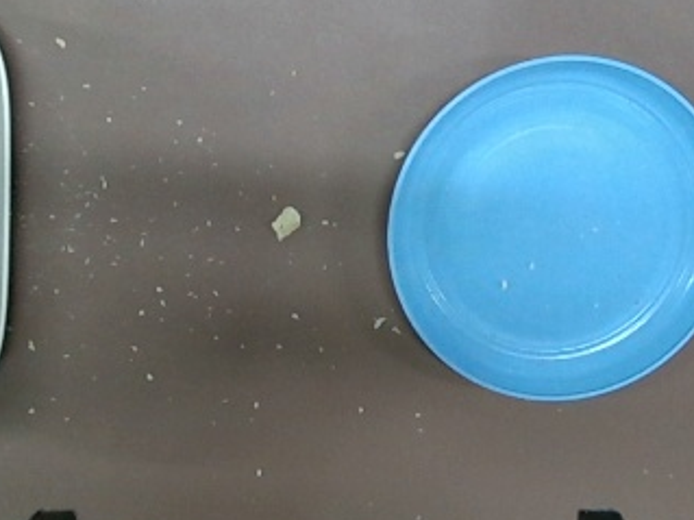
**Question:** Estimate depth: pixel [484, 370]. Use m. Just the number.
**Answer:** 0.495

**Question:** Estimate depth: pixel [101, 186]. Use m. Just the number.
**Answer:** 0.480

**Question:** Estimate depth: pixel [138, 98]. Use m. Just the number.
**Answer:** 0.468

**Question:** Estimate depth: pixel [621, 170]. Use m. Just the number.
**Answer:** 0.473

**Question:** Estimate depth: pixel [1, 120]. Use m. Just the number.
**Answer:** 0.448

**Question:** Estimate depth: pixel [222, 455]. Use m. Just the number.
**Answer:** 0.523

